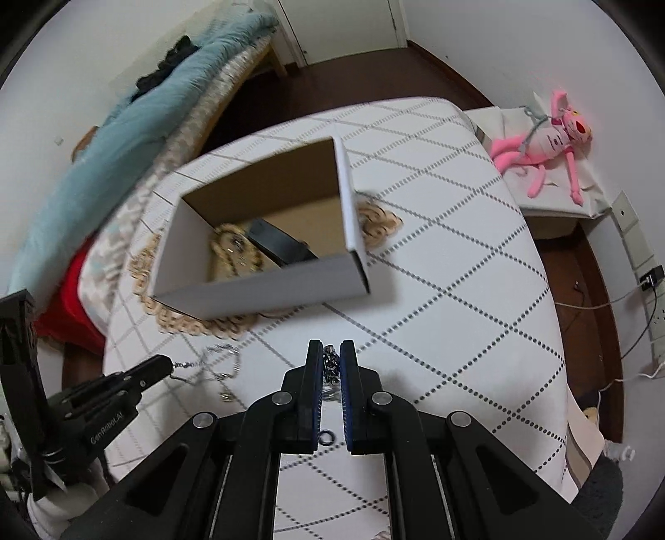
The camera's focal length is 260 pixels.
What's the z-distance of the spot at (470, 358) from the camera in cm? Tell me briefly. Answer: Depth: 16.5 centimeters.
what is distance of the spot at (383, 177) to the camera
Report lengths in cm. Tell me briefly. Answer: Around 25.4 centimeters.
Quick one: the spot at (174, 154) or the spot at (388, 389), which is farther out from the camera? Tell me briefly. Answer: The spot at (174, 154) sits farther back.
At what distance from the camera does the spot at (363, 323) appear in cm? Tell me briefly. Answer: 20.0 centimeters from the camera.
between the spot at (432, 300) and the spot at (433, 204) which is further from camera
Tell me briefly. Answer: That's the spot at (433, 204).
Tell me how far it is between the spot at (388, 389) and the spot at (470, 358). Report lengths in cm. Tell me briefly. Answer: That's roughly 6.6 centimeters.
